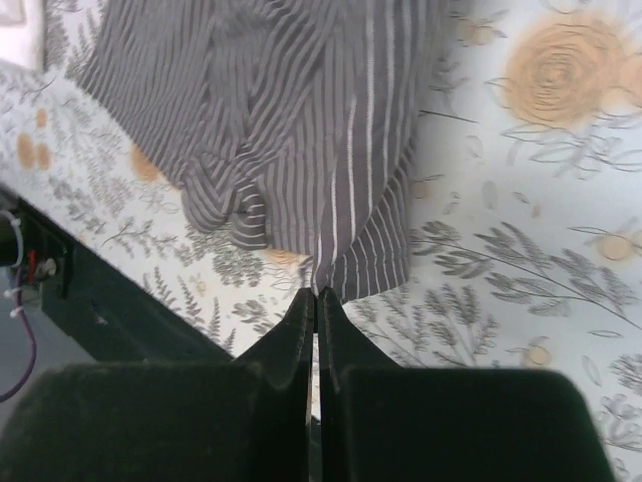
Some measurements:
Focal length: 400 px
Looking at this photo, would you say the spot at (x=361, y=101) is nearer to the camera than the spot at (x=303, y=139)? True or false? True
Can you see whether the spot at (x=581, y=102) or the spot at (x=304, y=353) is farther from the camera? spot at (x=581, y=102)
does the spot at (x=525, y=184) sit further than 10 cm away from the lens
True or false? True
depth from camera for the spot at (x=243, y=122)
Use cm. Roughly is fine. 26
